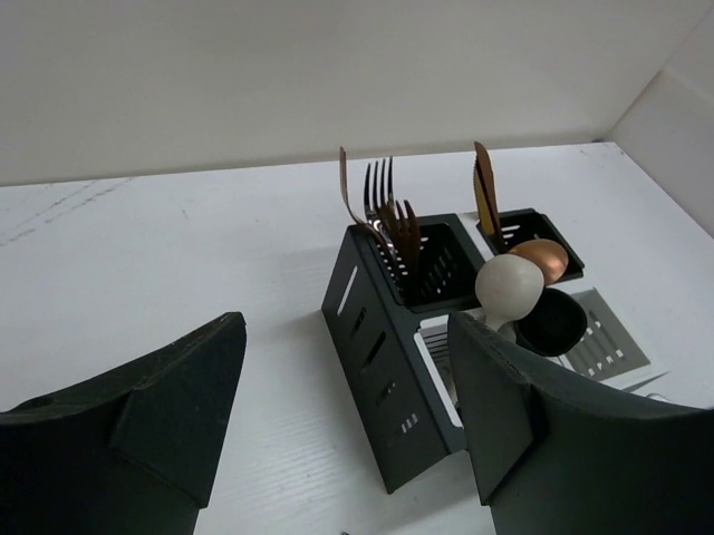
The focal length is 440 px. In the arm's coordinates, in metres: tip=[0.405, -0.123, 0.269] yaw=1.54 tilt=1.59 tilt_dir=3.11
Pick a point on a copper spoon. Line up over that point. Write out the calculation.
Copper spoon: pixel (549, 255)
Where the gripper would land: (276, 499)
Error right in the picture: about 0.171 m
Error up in the picture: about 0.136 m
Picture right, in the arm's axes = (cos(yaw), sin(yaw)) = (cos(1.54), sin(1.54)) = (0.031, 1.000)
Picture up, in the arm's axes = (-sin(yaw), cos(yaw)) = (-1.000, 0.031)
Move = error right * picture right + error up * picture up = 0.171 * (0.031, 1.000) + 0.136 * (-1.000, 0.031) = (-0.131, 0.175) m
New position = tip + move = (0.405, -0.123) + (-0.131, 0.175) = (0.274, 0.052) m
Distance to move = sqrt((-0.131)^2 + 0.175^2) = 0.219 m
Lined up before moving (within 0.02 m)? 0.219 >= 0.02, so no
